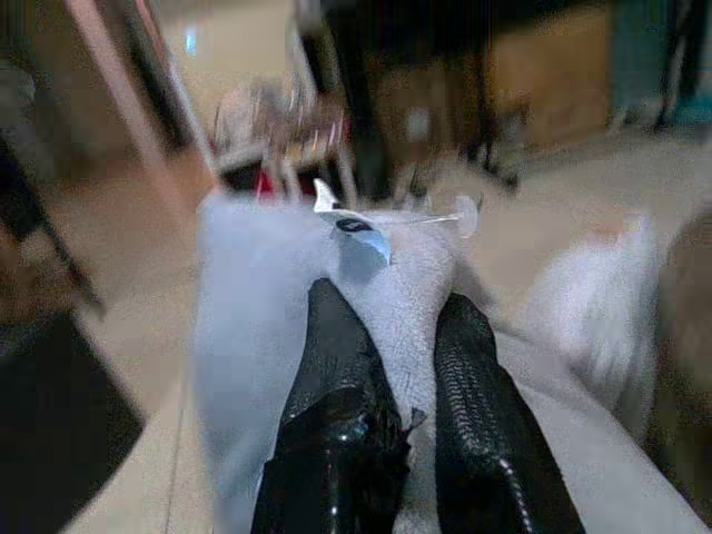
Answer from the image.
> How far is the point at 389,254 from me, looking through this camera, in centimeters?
~7.9 centimeters
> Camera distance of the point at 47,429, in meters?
~0.798 meters
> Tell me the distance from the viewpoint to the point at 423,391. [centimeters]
~6.2 centimeters
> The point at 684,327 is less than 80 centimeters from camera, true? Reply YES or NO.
YES
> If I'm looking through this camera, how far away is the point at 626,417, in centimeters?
~38.9 centimeters
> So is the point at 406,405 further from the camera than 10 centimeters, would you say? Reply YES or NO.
NO
